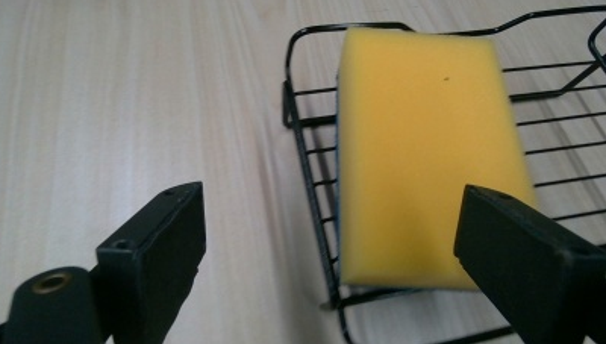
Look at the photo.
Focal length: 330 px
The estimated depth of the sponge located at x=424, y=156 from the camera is 0.13 metres.
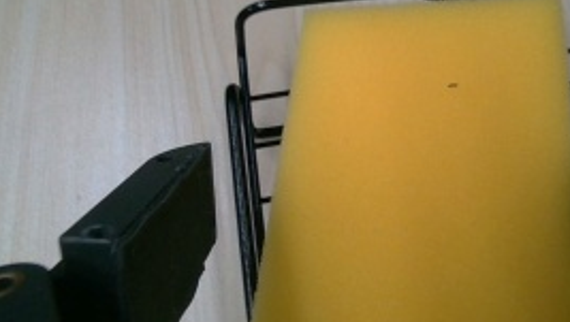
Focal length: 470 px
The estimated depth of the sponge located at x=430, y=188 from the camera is 0.10 metres.
